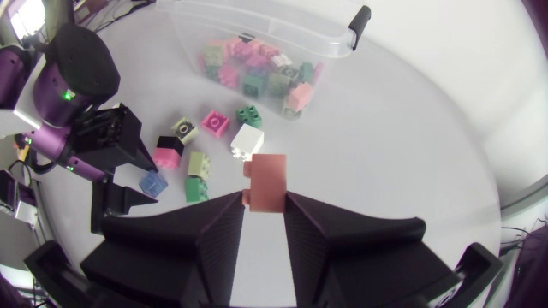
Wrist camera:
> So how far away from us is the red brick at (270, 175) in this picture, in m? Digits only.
0.10
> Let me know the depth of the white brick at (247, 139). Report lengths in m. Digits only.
0.26
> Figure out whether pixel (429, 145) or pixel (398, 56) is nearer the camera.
pixel (429, 145)
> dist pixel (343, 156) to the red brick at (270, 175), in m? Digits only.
0.22
